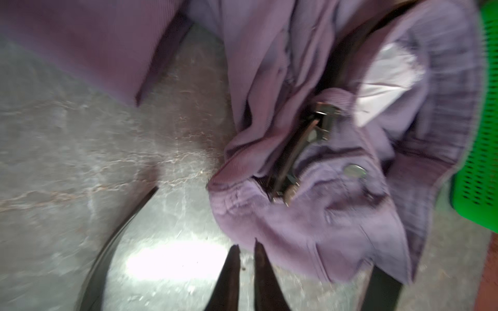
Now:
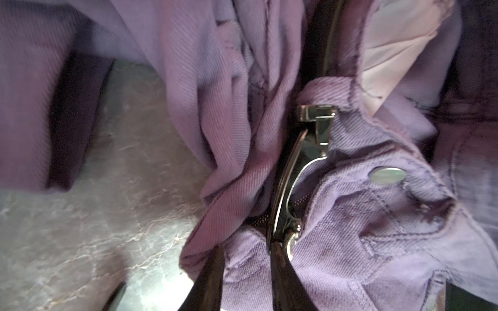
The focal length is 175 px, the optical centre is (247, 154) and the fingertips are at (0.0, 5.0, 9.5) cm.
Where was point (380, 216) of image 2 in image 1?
[342, 198]
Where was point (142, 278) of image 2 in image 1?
[169, 193]
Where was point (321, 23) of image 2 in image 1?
[340, 55]
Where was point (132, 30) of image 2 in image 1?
[225, 12]
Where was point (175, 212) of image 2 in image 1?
[205, 152]
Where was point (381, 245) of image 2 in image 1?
[337, 217]
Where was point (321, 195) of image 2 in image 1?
[307, 175]
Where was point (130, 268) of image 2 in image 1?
[162, 182]
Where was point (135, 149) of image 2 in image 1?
[190, 95]
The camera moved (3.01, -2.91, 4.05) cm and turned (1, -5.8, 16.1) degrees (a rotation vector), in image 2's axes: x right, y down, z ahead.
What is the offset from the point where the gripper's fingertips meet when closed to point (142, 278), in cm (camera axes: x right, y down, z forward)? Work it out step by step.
Same point in image 1: (169, 193)
Lens distortion: small
Without the rotation = (169, 193) rotated by (-1, 5.8, -16.1) degrees = (202, 212)
Shift in y = 212 - 278 = -66 px
Pixels from centre = 212 - 154 = 58 px
Depth = (focal length * move down - pixels from centre * move ahead) / shift = (175 * (-2.91) - 58 * 4.05) / (-66) = (-509.25 - 234.9) / (-66) = -744.15 / (-66) = 11.3 cm
Right of the camera ≈ -6.8 cm
Down from the camera ≈ 7.6 cm
From the fingertips = (right, down, depth) - fingertips = (-6.8, 7.6, 11.3) - (0.0, 5.0, 9.5) = (-6.8, 2.6, 1.8) cm
Would closing now pinch that exact spot? no
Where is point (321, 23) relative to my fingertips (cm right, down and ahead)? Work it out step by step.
Same point in image 1: (340, 55)
Lens distortion: small, but non-square pixels can throw off triangulation
Estimated depth ≈ 9.4 cm
Right of the camera ≈ 4.0 cm
Down from the camera ≈ -6.6 cm
From the fingertips = (right, down, depth) - fingertips = (4.0, -6.6, 9.4) - (0.0, 5.0, 9.5) = (4.0, -11.6, -0.1) cm
Would closing now pinch that exact spot? no
